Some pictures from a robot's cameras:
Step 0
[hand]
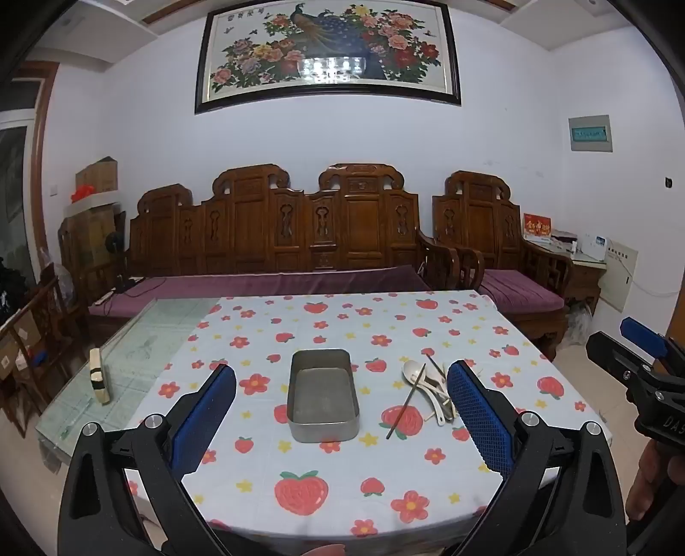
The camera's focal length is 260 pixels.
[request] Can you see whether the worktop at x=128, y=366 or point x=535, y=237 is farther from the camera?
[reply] point x=535, y=237
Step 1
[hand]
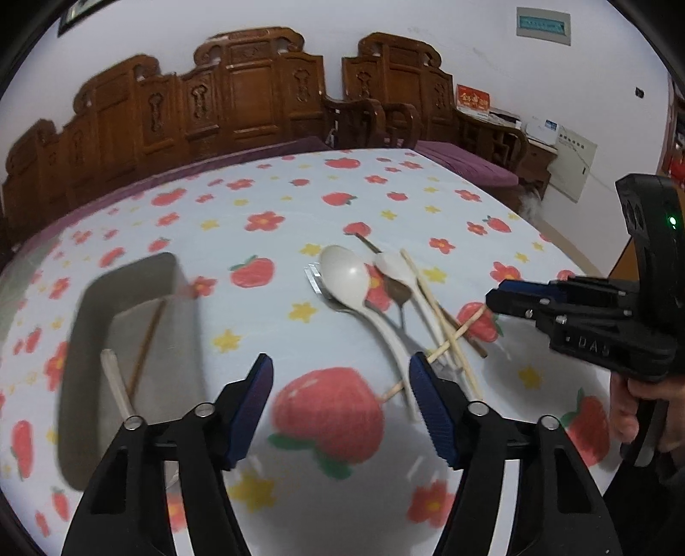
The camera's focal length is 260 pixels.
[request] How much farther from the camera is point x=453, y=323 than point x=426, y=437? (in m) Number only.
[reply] 0.07
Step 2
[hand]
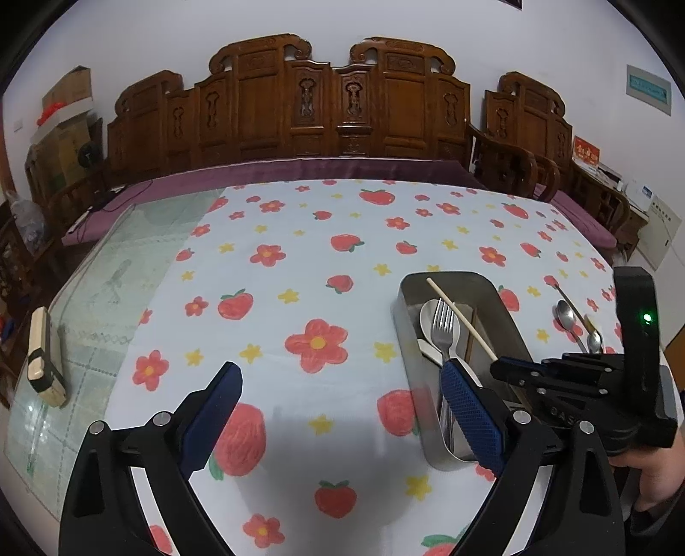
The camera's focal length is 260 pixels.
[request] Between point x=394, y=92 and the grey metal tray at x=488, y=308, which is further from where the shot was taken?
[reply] point x=394, y=92
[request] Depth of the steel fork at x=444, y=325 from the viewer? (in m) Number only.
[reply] 0.28
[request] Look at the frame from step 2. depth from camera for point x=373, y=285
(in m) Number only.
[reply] 0.36
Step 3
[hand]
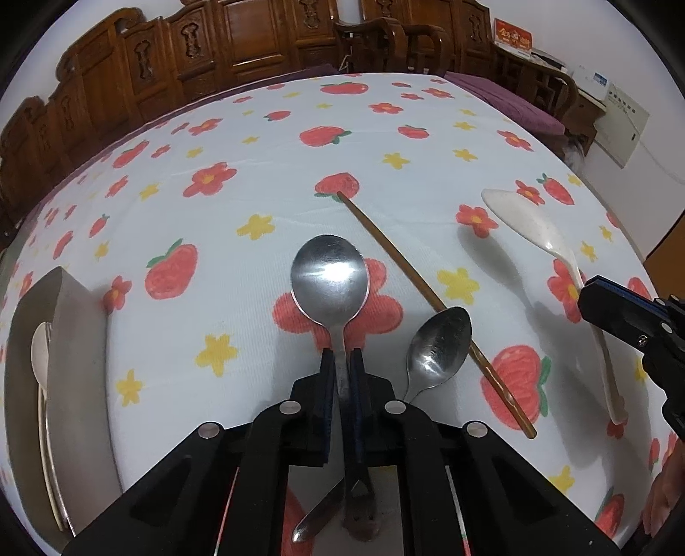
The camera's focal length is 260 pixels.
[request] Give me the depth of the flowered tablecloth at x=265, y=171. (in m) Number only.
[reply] 0.21
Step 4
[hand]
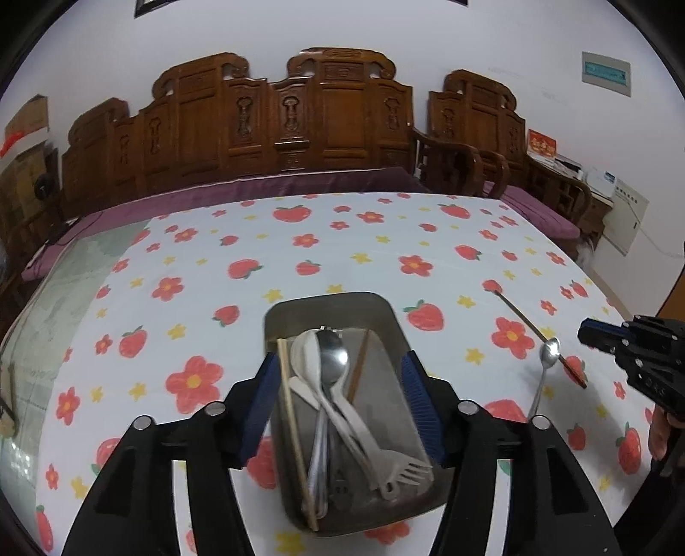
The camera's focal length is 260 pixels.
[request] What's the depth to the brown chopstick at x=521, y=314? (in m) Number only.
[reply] 0.32
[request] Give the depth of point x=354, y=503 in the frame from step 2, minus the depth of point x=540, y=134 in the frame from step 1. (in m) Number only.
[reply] -0.92
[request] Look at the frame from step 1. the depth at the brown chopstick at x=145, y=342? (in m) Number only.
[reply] 0.20
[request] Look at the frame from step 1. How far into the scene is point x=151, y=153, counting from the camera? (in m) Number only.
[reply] 0.85
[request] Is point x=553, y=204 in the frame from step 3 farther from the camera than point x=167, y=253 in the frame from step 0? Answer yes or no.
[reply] no
